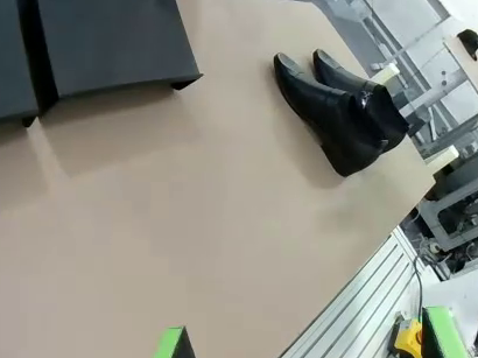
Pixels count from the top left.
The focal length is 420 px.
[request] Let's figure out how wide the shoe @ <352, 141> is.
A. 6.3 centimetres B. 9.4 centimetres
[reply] B. 9.4 centimetres
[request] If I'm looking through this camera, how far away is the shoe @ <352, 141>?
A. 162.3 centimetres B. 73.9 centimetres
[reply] B. 73.9 centimetres
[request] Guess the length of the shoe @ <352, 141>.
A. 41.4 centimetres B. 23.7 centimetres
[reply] B. 23.7 centimetres
